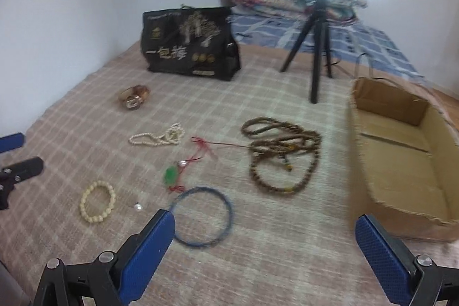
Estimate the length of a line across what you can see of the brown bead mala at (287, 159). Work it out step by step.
Actual span ≈ 8.8 cm
Endpoints: (249, 150), (316, 166)
Span in pixels = √((316 − 249)² + (166 − 150)²) = 69 px
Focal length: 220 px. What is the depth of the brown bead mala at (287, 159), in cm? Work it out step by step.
Depth = focal length × actual span / span in pixels = 220 × 8.8 / 69 = 28.1 cm
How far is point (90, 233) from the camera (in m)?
0.18
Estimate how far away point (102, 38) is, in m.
0.46
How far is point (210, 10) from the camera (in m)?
0.35
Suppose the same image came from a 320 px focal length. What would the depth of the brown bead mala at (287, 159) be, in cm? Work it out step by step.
Depth = focal length × actual span / span in pixels = 320 × 8.8 / 69 = 40.8 cm
